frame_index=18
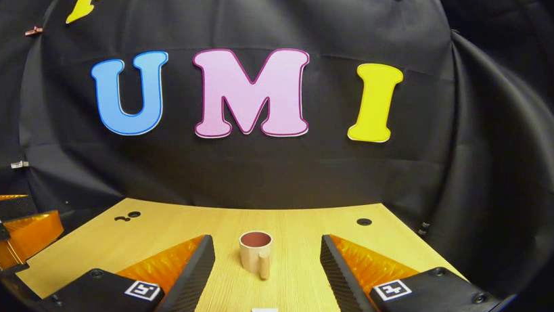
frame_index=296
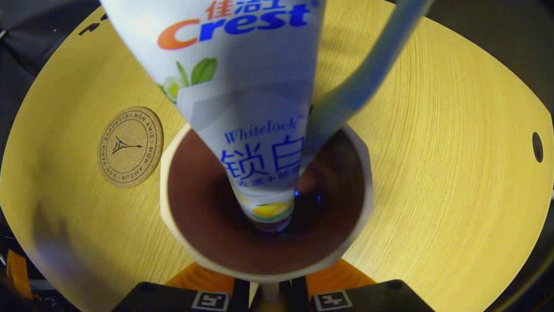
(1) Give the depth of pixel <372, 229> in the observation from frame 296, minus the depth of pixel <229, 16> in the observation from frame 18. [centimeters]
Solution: -37.2 cm
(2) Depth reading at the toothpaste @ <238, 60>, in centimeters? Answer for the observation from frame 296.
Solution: 4.2 cm
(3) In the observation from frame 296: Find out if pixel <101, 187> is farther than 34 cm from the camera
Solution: No
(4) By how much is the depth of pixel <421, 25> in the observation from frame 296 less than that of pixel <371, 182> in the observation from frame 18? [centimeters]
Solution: 56.1 cm
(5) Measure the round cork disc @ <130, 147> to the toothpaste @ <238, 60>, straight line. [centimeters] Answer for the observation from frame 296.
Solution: 20.3 cm
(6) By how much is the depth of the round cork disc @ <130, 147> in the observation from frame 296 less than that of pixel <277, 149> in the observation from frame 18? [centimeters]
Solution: 51.2 cm
